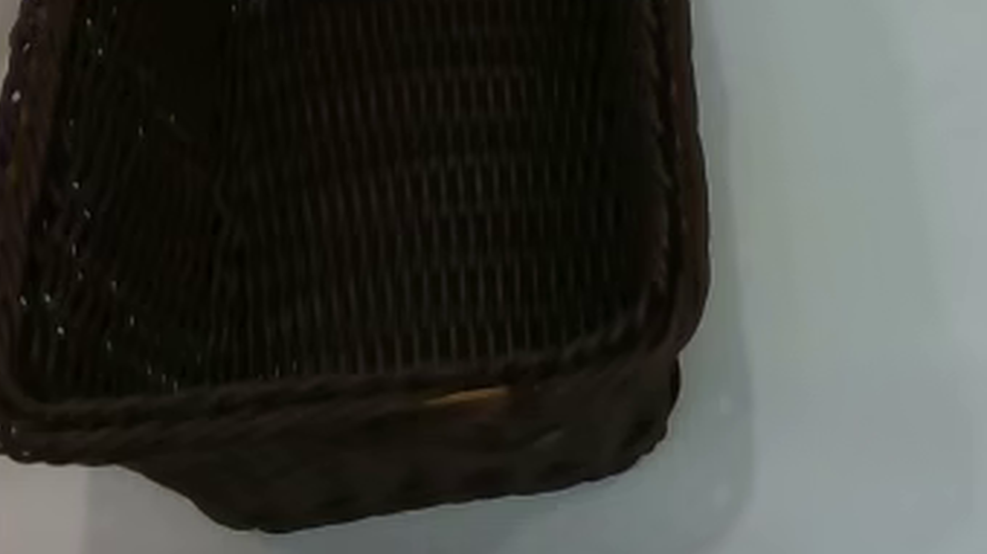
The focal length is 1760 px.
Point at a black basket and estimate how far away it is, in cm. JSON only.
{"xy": [346, 91], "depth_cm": 62.0}
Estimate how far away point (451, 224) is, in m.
0.587
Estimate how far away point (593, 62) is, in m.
0.625
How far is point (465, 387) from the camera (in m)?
0.443
